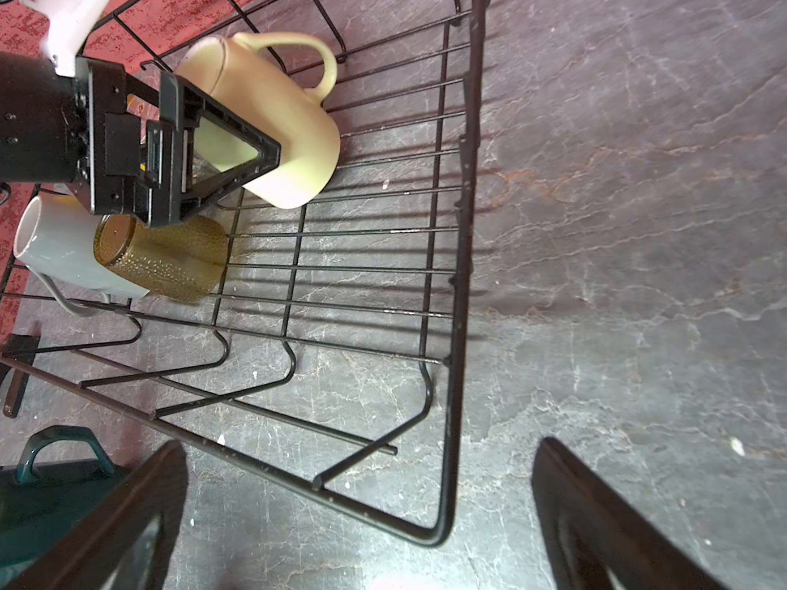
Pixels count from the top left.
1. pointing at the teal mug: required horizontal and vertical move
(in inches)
left: 9.5 and down: 7.4
